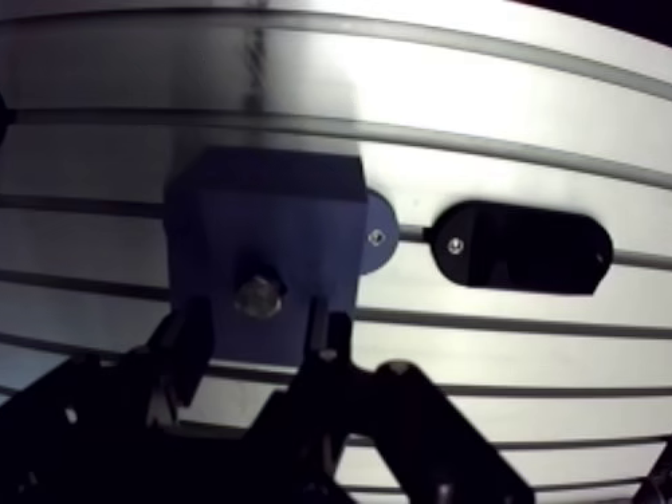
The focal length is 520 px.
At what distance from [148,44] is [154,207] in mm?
86

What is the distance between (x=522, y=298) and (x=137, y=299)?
0.22 meters

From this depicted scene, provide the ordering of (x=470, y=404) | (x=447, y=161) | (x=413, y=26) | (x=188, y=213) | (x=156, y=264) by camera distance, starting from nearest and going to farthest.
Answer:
(x=188, y=213) < (x=413, y=26) < (x=447, y=161) < (x=156, y=264) < (x=470, y=404)

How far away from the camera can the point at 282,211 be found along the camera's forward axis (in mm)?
184

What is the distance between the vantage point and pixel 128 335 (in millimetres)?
291

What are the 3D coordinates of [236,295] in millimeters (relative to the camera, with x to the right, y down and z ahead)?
(-37, 16, 187)

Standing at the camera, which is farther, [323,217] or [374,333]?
[374,333]

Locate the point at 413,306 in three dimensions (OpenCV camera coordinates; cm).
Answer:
(4.2, 3.0, 27.8)

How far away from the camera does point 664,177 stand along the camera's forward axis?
25.0 cm

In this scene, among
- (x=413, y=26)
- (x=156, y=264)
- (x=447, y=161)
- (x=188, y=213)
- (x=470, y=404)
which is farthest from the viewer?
(x=470, y=404)

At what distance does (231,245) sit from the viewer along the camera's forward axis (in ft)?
0.62

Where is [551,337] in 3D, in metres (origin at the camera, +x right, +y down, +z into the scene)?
(0.130, 0.051, 0.287)

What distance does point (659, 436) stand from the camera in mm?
329

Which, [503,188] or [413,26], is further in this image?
[503,188]

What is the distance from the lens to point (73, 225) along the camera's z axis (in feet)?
0.86

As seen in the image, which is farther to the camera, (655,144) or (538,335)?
(538,335)

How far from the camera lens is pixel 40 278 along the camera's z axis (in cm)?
27.9

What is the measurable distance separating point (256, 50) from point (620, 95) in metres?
0.18

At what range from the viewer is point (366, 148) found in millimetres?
243

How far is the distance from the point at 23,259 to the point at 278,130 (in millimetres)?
175

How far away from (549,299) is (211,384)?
8.18 inches

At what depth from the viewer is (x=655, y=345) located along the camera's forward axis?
11.46 inches

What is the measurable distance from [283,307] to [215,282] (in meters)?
0.03
